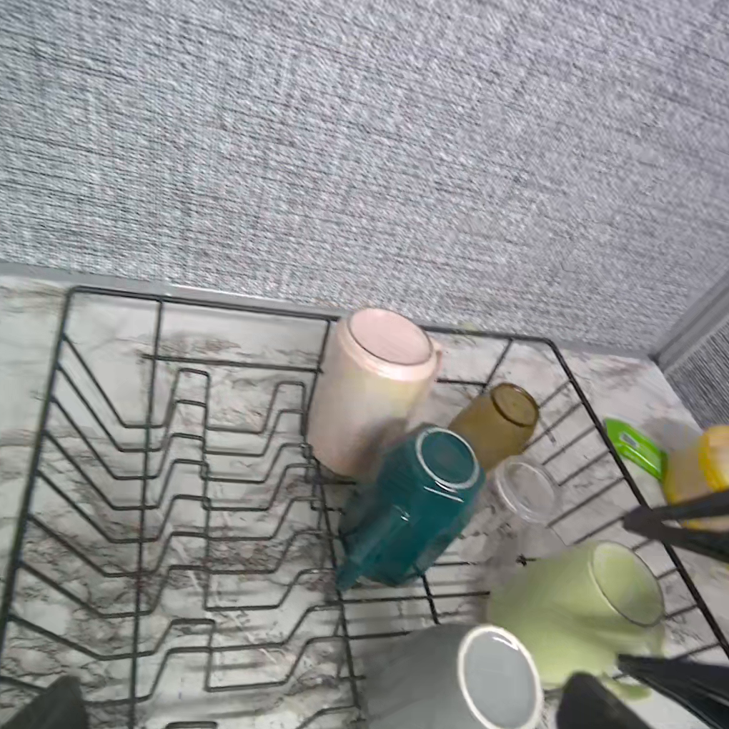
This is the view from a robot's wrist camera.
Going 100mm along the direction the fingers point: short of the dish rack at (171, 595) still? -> Yes.
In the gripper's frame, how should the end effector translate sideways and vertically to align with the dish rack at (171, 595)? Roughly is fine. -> Left 104mm, down 176mm.
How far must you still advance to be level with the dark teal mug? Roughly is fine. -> 192mm.
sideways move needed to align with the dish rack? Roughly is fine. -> Left 104mm.
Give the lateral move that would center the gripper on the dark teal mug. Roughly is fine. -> Right 60mm.
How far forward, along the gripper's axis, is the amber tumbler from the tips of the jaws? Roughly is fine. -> 307mm.
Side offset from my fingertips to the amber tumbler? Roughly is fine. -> Right 157mm.
